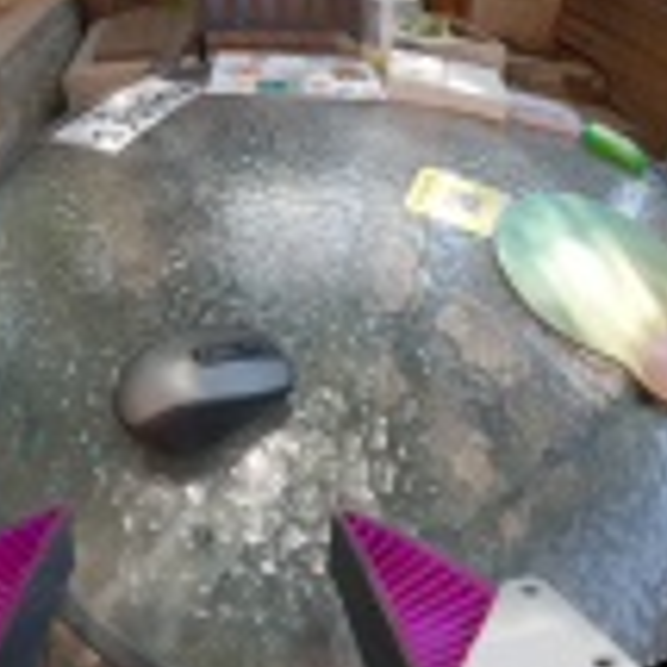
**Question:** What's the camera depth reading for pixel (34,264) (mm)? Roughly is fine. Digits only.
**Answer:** 342

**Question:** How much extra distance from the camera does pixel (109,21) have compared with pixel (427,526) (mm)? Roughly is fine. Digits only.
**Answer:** 2148

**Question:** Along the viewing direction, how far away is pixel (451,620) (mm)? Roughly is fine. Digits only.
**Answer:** 100

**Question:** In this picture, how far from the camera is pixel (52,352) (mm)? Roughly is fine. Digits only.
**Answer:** 293

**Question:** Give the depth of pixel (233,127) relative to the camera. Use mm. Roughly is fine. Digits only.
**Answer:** 511

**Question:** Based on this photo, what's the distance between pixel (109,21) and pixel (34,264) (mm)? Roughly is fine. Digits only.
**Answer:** 2783

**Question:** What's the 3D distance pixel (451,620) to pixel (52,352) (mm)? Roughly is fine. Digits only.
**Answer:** 276

